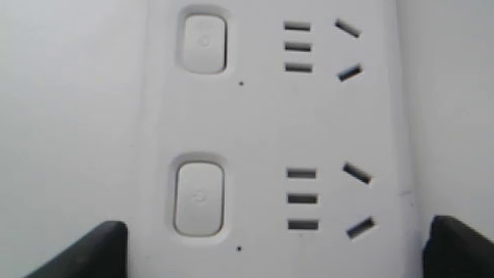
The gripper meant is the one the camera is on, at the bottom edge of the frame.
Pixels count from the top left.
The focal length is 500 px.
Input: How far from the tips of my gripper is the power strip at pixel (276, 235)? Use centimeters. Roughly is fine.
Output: 1 cm.
